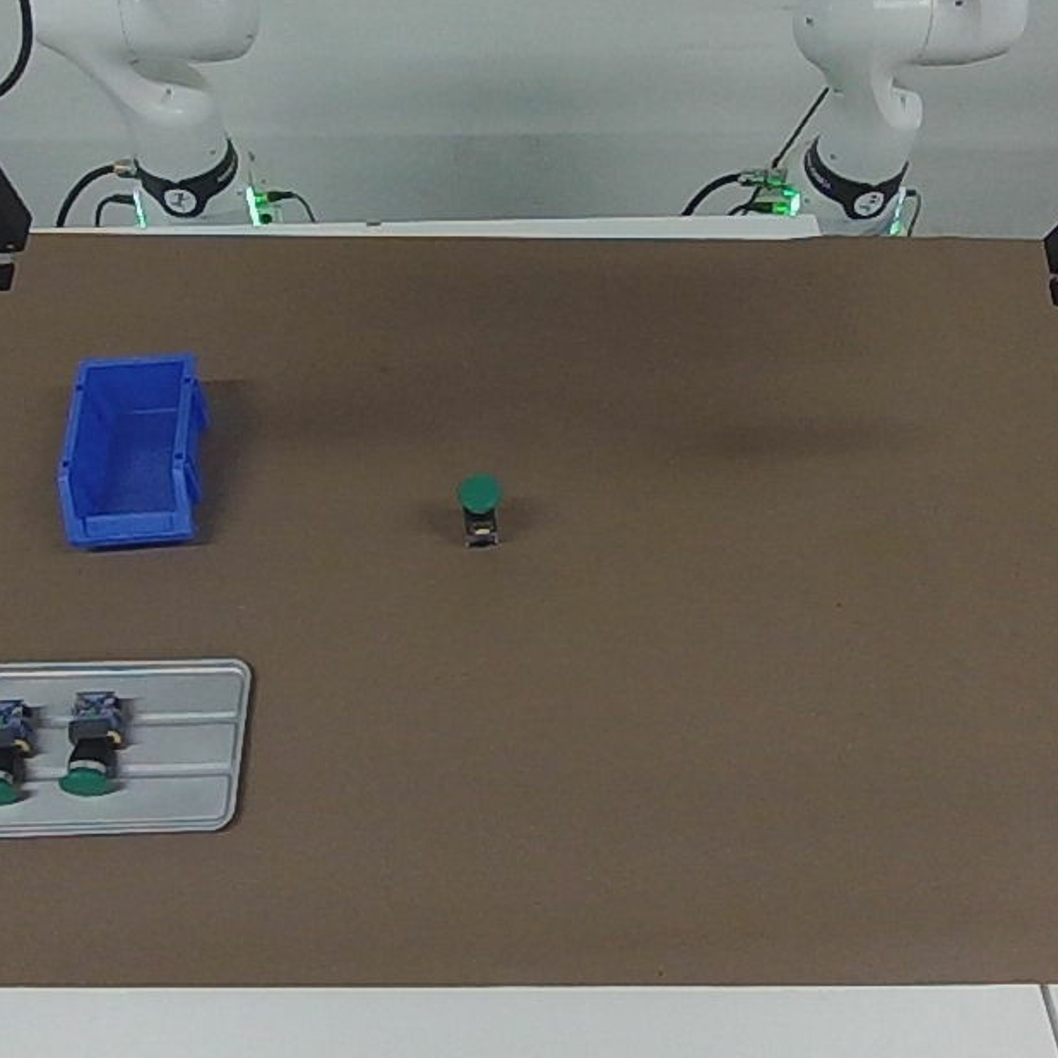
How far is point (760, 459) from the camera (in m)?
1.07
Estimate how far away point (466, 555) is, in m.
0.99
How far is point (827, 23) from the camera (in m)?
1.11
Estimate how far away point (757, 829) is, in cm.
85.7
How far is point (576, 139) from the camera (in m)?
1.91
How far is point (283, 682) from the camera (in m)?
0.92
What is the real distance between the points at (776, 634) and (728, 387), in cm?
28.5
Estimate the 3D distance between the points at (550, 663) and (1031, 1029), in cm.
45.1
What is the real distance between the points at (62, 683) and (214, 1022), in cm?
31.2
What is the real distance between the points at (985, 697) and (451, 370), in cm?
60.3
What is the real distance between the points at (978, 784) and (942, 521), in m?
0.26
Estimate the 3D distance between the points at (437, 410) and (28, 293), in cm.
48.8
